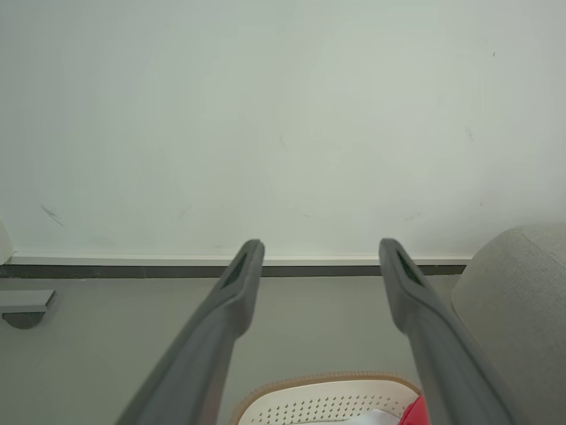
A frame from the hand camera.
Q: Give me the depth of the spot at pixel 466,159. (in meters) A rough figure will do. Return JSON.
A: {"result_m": 0.66}
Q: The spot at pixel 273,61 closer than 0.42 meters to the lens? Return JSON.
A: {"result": false}
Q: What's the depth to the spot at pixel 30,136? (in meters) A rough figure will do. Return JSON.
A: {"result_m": 0.56}
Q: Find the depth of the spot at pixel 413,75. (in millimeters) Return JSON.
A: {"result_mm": 556}
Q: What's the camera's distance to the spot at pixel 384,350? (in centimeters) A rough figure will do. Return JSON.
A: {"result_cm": 62}
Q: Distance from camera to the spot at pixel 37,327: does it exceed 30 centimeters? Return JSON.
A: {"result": true}
